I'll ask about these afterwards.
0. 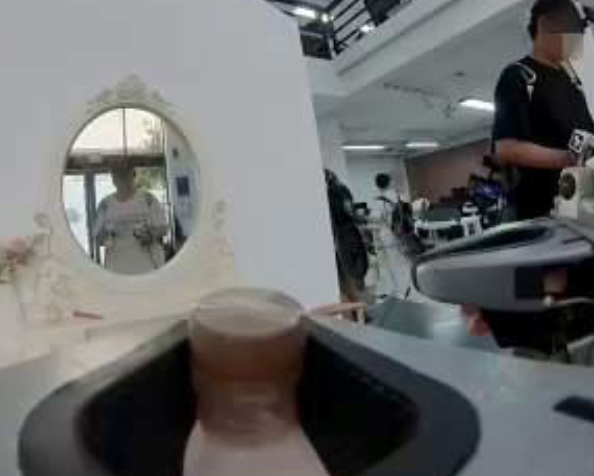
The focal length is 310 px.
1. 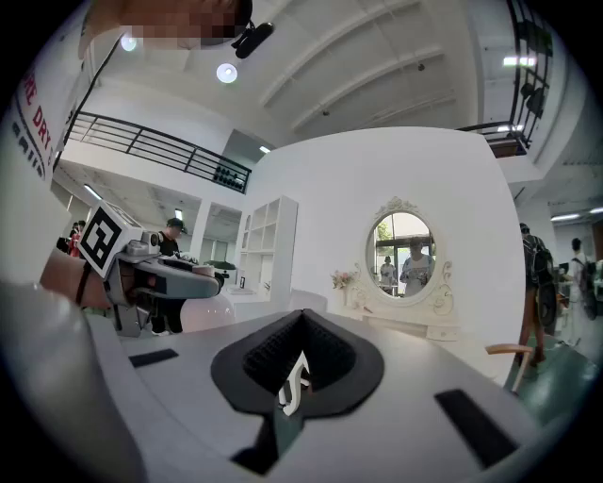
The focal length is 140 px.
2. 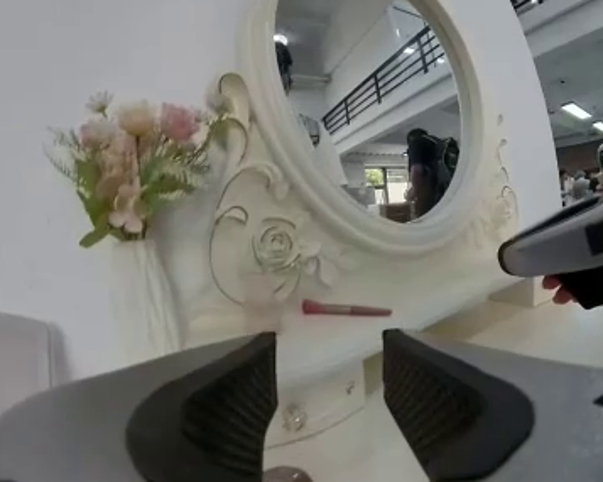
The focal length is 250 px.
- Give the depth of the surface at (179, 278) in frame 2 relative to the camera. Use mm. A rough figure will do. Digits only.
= 305
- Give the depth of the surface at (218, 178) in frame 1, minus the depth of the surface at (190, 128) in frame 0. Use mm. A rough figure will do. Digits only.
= 2212
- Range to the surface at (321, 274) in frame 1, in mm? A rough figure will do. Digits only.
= 1259
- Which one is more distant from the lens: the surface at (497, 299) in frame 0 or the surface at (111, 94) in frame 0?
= surface at (111, 94) in frame 0
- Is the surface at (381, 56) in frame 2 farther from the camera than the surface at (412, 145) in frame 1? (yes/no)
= no
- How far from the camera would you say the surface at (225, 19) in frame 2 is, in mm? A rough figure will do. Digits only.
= 289
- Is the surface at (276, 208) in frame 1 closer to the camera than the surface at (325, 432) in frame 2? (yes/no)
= no
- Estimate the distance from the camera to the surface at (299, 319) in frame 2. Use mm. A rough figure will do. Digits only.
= 331
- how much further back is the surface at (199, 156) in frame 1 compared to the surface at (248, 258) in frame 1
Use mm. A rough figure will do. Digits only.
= 896
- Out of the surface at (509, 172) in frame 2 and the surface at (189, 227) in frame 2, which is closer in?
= surface at (189, 227) in frame 2
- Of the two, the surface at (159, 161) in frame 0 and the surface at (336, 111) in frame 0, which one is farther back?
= surface at (336, 111) in frame 0
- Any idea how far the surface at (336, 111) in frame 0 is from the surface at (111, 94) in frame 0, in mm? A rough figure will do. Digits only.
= 4300
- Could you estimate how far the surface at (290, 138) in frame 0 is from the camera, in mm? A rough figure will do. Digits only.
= 1334
